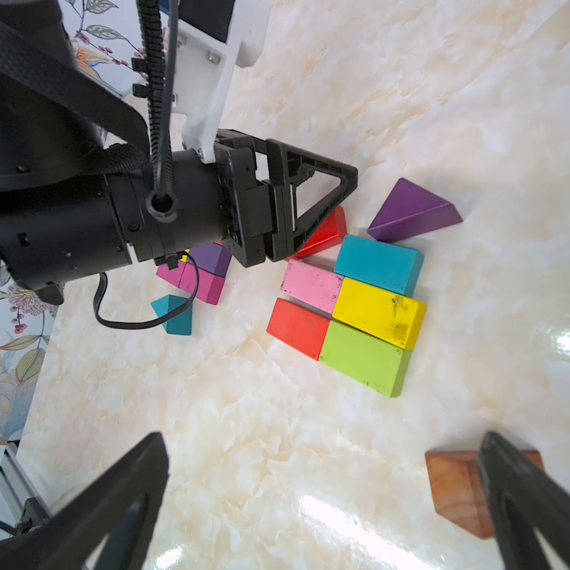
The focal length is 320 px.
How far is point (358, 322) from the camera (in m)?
0.23
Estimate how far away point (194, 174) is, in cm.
17.9
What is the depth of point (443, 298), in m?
0.21
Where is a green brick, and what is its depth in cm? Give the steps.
Pixel: (358, 355)
Edge pixels: (323, 343), (404, 376)
Apparent size = sqrt((404 - 323)^2 + (376 - 343)^2) = 87 px
Real size: about 6.2 cm
Depth = focal length * real size / apparent size = 320 * 6.2 / 87 = 22.8 cm
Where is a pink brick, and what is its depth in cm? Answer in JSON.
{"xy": [311, 283], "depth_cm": 25.8}
